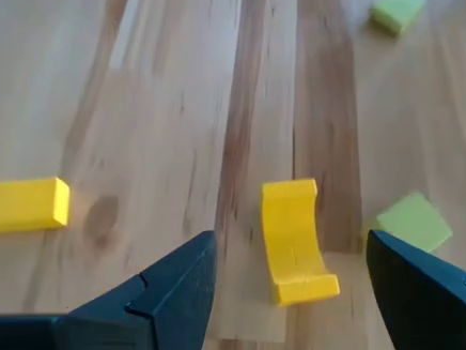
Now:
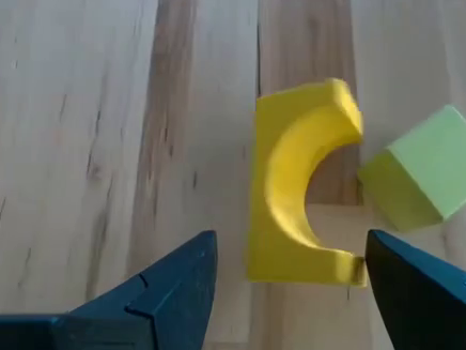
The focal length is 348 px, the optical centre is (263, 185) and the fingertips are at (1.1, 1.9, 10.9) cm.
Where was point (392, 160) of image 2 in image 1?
[379, 225]
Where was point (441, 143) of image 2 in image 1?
[410, 216]
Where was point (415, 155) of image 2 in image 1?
[394, 222]
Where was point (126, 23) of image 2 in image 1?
[206, 127]
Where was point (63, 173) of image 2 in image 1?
[168, 226]
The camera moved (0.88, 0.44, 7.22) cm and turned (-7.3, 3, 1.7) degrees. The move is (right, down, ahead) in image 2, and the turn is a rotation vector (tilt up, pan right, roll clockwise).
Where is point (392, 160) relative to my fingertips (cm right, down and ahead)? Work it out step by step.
Match in image 1: (379, 225)
Lens distortion: small
Corrected for the turn = (379, 225) rotated by (7.3, -3, -1.7) degrees = (359, 177)
Parallax in x = 359 - 392 = -33 px
Pixels from centre = 359 - 263 = 96 px
Depth = (focal length * move right - pixels from centre * move ahead) / parallax = (348 * 0.88 - 96 * 7.22) / (-33) = (306.24 - 693.12) / (-33) = -386.88 / (-33) = 11.7 cm
Right of the camera = (x - centre x) * depth / focal length = (392 - 263) * 11.7 / 348 = 4.3 cm
Down from the camera = (y - centre y) * depth / focal length = (160 - 185) * 11.7 / 348 = -0.8 cm
From the fingertips = (right, down, depth) - fingertips = (4.3, -0.8, 11.7) - (1.1, 1.9, 10.9) = (3.2, -2.7, 0.8) cm
Would the fingertips close on that exact spot? no
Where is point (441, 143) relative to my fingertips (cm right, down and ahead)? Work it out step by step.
Match in image 1: (410, 216)
Lens distortion: small
Corrected for the turn = (410, 216) rotated by (7.3, -3, -1.7) degrees = (389, 167)
Parallax in x = 389 - 441 = -52 px
Pixels from centre = 389 - 263 = 126 px
Depth = (focal length * move right - pixels from centre * move ahead) / parallax = (348 * 0.88 - 126 * 7.22) / (-52) = (306.24 - 909.72) / (-52) = -603.48 / (-52) = 11.6 cm
Right of the camera = (x - centre x) * depth / focal length = (441 - 263) * 11.6 / 348 = 5.9 cm
Down from the camera = (y - centre y) * depth / focal length = (143 - 185) * 11.6 / 348 = -1.4 cm
From the fingertips = (right, down, depth) - fingertips = (5.9, -1.4, 11.6) - (1.1, 1.9, 10.9) = (4.8, -3.3, 0.7) cm
Would the fingertips close on that exact spot? no
